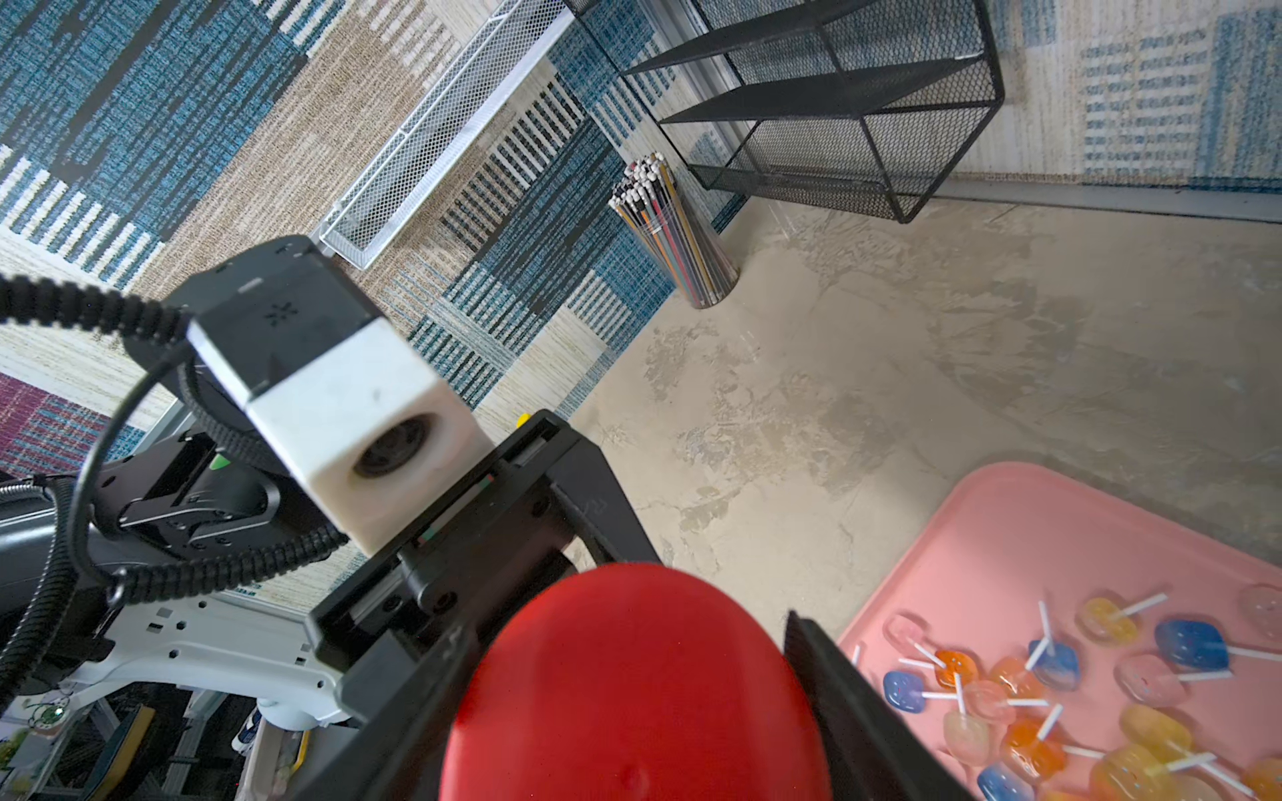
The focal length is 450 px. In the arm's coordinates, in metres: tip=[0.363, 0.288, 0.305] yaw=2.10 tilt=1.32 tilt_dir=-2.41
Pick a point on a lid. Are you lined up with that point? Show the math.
Lid: at (639, 709)
Where the gripper would land if lowered vertically: (636, 653)
Error right in the image ~ 0.007 m
Error up in the image ~ -0.012 m
Image right, in the arm's axes = (cos(yaw), sin(yaw)) = (cos(2.10), sin(2.10)) = (-0.505, 0.863)
Image up, in the arm's axes = (-sin(yaw), cos(yaw)) = (-0.863, -0.505)
Move = error right * image right + error up * image up = 0.007 * (-0.505, 0.863) + (-0.012) * (-0.863, -0.505) = (0.007, 0.012) m
Goal = tip + move = (0.363, 0.288) + (0.007, 0.012) = (0.370, 0.300) m
Distance to move = sqrt(0.007**2 + 0.012**2) = 0.014 m
Lined up (within 0.02 m)? 0.014 < 0.02, so yes
